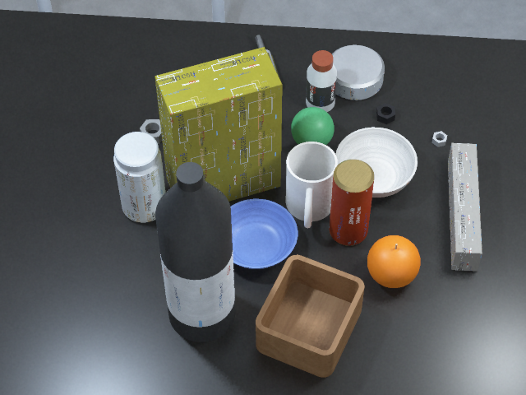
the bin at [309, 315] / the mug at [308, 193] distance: 0.16 m
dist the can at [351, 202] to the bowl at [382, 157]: 0.19 m
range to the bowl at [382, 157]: 1.75 m
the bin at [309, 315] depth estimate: 1.60 m
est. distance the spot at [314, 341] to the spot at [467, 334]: 0.20 m
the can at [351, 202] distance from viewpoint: 1.58 m
